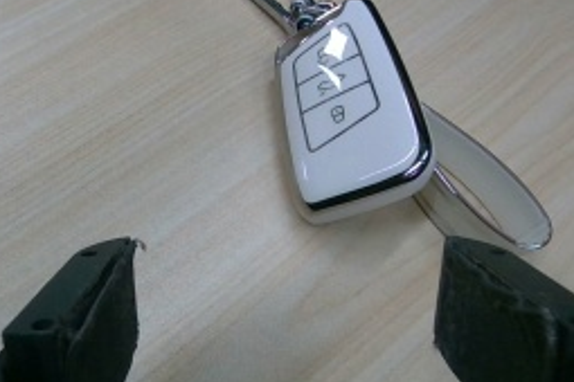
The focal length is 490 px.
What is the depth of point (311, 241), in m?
0.15
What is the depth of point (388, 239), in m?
0.15
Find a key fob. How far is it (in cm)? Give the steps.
Position in the image: (356, 133)
Edges: (286, 125), (414, 89)
Size in the image = sqrt((414 - 286)^2 + (125 - 89)^2) = 133 px
Real size ≈ 3.7 cm
Depth = focal length * real size / size in the image = 490 * 3.7 / 133 = 13.6 cm
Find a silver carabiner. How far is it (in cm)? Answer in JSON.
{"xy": [298, 16], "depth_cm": 17.0}
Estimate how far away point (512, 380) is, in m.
0.07
